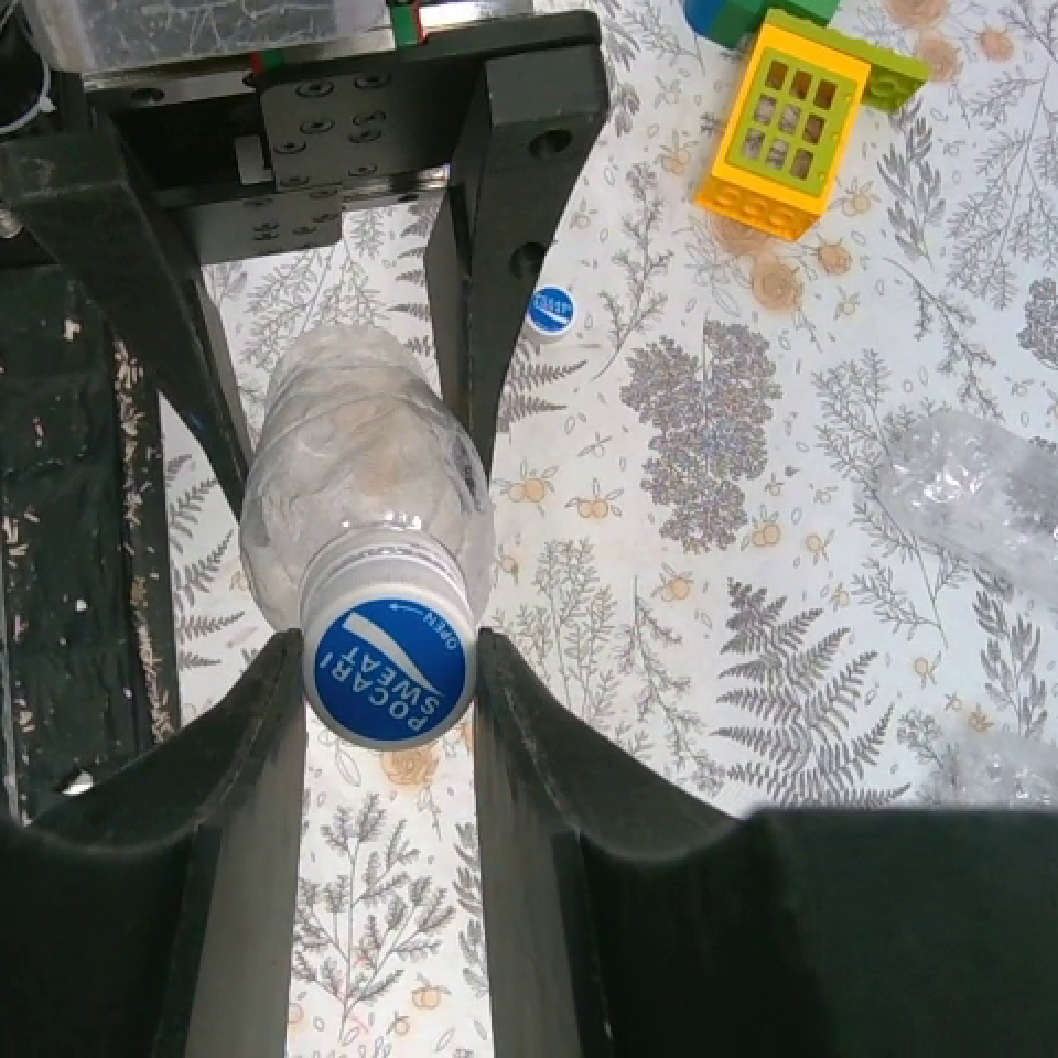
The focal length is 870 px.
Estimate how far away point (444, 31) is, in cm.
14.5
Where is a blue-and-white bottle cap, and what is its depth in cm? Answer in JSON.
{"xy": [386, 616], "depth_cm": 13.3}
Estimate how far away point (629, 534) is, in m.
0.468
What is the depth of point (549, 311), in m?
0.464
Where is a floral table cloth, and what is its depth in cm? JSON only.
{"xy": [708, 589], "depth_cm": 46.6}
